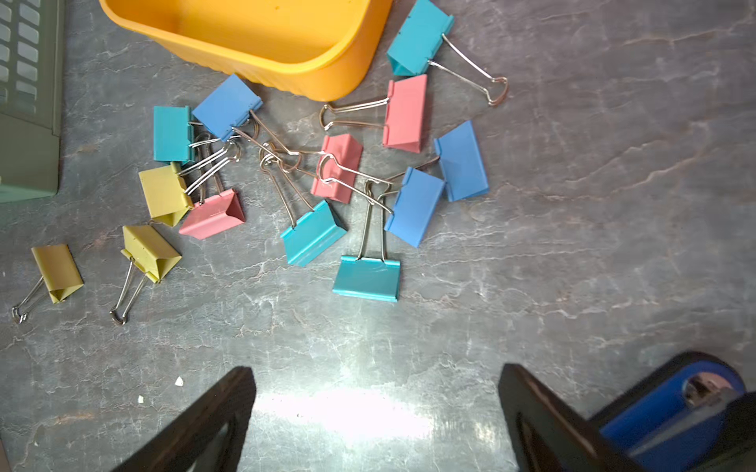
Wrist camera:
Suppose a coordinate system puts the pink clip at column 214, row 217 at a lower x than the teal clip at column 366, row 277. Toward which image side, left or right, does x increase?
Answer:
Right
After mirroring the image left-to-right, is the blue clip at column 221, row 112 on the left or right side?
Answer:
Right
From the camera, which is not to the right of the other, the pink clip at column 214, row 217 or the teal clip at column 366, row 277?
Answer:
The pink clip
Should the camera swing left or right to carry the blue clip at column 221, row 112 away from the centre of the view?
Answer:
Right
